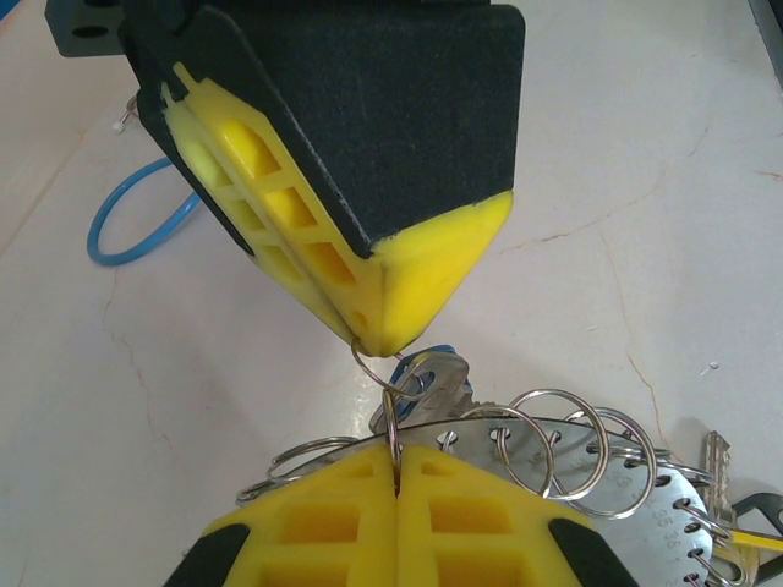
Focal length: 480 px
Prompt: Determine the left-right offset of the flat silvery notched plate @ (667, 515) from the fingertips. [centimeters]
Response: The TCP must translate sideways to align with the flat silvery notched plate @ (667, 515), by 7.3 cm right.

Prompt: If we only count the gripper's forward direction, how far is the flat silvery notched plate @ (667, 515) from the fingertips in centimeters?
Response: Counting only the direction the gripper points, the flat silvery notched plate @ (667, 515) is ahead of the jaw tips by 2.2 cm.

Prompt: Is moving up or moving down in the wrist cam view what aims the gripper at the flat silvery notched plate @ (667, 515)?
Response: Aiming the end effector at the flat silvery notched plate @ (667, 515) requires, in the camera image, a move down.

